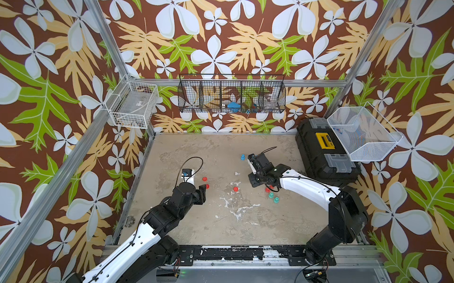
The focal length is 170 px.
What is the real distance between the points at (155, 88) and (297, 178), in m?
0.83
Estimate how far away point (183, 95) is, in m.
0.99
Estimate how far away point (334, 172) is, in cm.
83.9
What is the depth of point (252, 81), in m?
0.93
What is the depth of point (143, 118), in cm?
78.1
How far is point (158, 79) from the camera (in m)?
0.95
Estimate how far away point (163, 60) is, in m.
0.87
